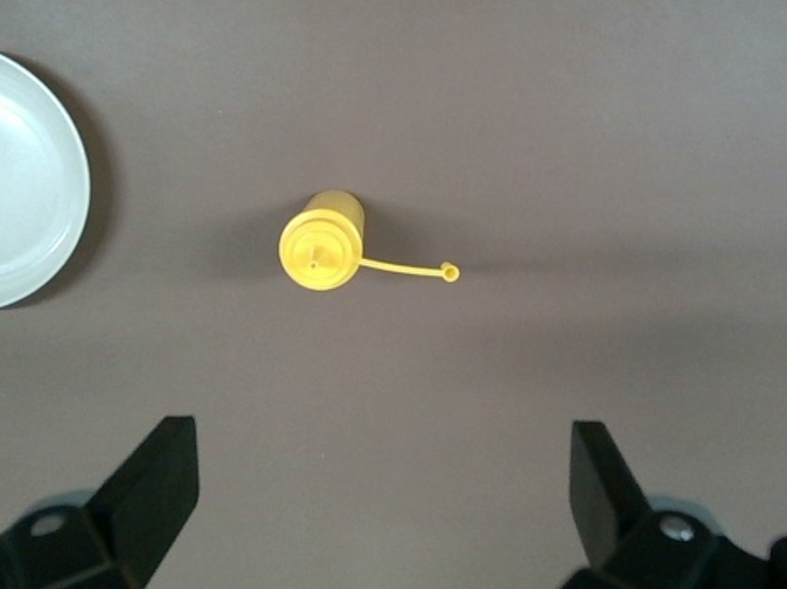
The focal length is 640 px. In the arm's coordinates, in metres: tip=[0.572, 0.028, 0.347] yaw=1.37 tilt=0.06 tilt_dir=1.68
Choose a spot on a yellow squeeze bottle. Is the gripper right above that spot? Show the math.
Yellow squeeze bottle: at (322, 248)
Where the gripper would land: (386, 236)
Gap right in the image ~ -0.036 m
Gap up in the image ~ 0.016 m
Image right, in the arm's axes = (cos(yaw), sin(yaw)) = (cos(1.37), sin(1.37)) = (0.199, 0.980)
Image up, in the arm's axes = (-sin(yaw), cos(yaw)) = (-0.980, 0.199)
Move = gap right * image right + gap up * image up = -0.036 * (0.199, 0.980) + 0.016 * (-0.980, 0.199) = (-0.023, -0.032) m
New position = tip + move = (0.572, 0.028) + (-0.023, -0.032) = (0.549, -0.004) m
Length of the move = sqrt((-0.023)**2 + (-0.032)**2) = 0.039 m
Lined up (within 0.02 m)? 0.039 >= 0.02, so no
